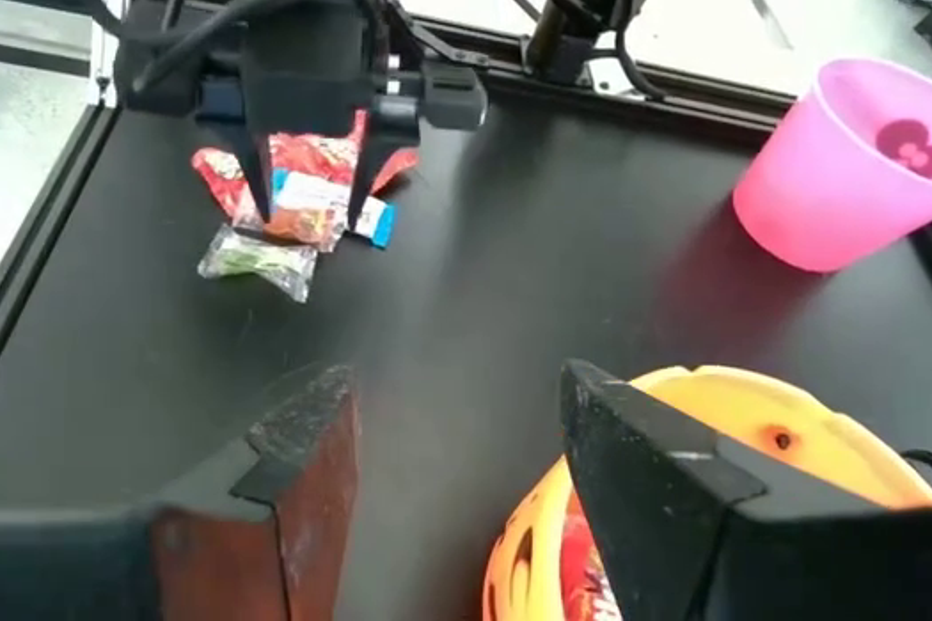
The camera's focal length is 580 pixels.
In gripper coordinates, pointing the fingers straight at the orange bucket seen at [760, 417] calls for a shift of 6 inches to the right and 3 inches down.
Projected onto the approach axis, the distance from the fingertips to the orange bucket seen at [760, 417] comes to 5 inches.
